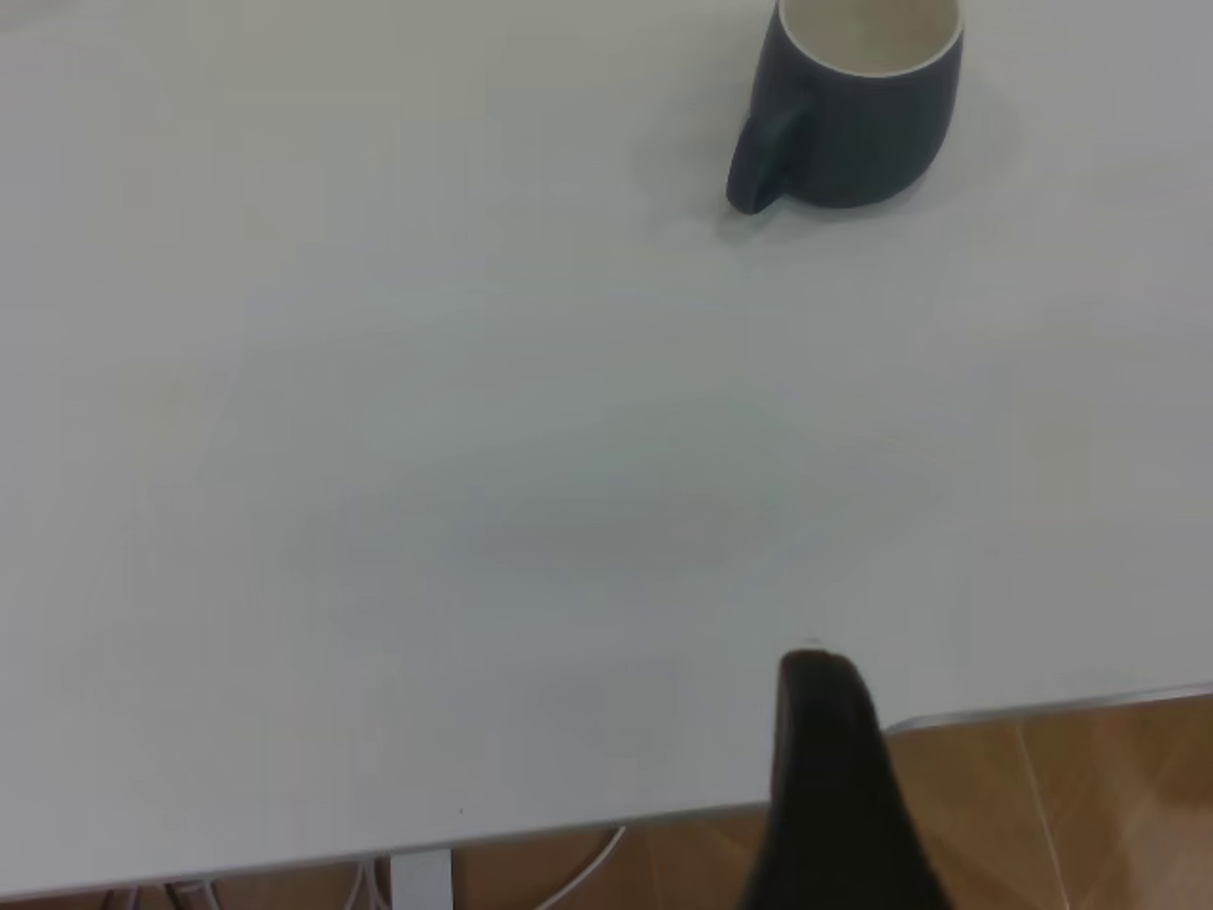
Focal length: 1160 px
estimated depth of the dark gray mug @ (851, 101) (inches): 20
